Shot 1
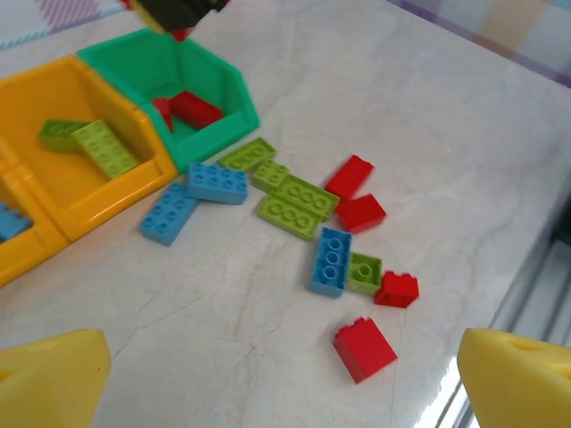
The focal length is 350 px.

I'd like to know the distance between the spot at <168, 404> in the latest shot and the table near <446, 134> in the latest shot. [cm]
Roughly 47.2 cm.
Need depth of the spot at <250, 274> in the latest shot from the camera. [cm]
Roughly 34.2 cm.
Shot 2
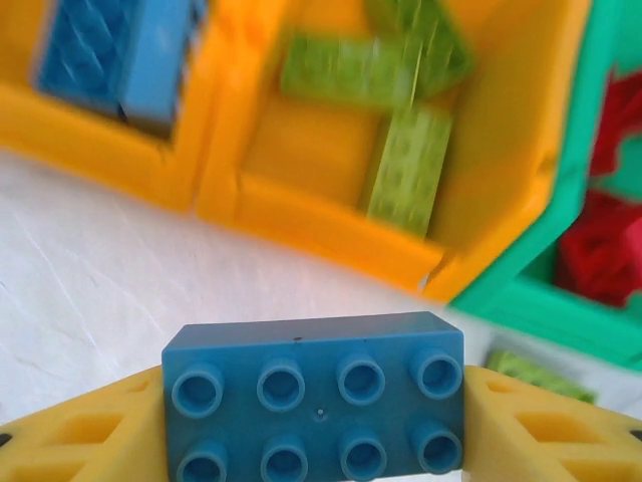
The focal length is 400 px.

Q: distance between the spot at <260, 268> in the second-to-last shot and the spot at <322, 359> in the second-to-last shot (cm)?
Roughly 10.2 cm.
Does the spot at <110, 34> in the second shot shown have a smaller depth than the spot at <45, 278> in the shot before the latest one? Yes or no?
Yes.
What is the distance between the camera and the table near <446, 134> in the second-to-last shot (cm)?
Roughly 49.3 cm.
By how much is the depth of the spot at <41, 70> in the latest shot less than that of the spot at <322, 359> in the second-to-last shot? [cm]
14.9 cm.
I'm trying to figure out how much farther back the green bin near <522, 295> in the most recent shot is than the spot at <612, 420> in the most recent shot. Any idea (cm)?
Roughly 10.6 cm.
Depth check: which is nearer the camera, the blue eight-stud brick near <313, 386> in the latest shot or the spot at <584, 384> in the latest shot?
The blue eight-stud brick near <313, 386> in the latest shot.
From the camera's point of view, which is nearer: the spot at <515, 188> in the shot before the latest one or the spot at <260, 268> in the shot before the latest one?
The spot at <260, 268> in the shot before the latest one.
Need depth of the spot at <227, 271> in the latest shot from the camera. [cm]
Roughly 19.1 cm.
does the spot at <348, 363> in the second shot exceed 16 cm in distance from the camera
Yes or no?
No.
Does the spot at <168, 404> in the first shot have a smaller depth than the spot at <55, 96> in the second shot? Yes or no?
No.
